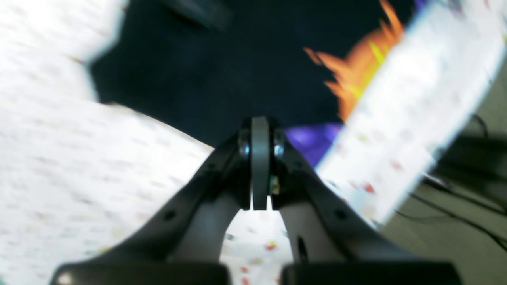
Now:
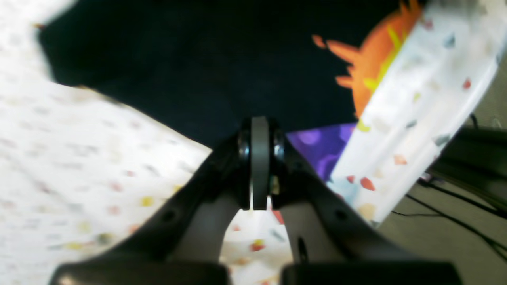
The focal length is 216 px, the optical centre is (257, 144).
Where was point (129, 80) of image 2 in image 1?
[157, 103]
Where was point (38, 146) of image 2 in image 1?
[79, 162]
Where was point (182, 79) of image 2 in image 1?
[201, 100]
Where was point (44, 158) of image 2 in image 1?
[84, 172]
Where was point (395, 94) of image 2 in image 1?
[389, 105]
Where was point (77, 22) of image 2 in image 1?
[113, 56]
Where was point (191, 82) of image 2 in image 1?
[209, 103]
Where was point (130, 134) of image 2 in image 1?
[157, 149]
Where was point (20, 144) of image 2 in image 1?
[63, 161]
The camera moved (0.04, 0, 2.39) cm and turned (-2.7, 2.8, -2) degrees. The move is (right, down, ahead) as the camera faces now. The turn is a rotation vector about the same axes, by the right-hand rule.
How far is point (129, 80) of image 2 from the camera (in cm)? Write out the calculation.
Match in image 1: (157, 103)
Lens distortion: small
Without the rotation = (157, 103) rotated by (2.7, -2.8, 2) degrees = (144, 87)
Shift in x = 144 - 129 = 15 px
Pixels from centre = 144 - 257 = -113 px
Depth = (focal length × move right - pixels from centre × move ahead) / shift = (216 × 0.04 - (-113) × 2.39) / 15 = (8.64 - (-270.07)) / 15 = 278.71 / 15 = 18.6 cm
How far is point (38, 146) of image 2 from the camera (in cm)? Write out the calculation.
Match in image 1: (79, 162)
Lens distortion: small
Without the rotation = (79, 162) rotated by (2.7, -2.8, 2) degrees = (61, 146)
Shift in x = 61 - 38 = 23 px
Pixels from centre = 61 - 257 = -196 px
Depth = (focal length × move right - pixels from centre × move ahead) / shift = (216 × 0.04 - (-196) × 2.39) / 23 = (8.64 - (-468.44)) / 23 = 477.08 / 23 = 20.7 cm
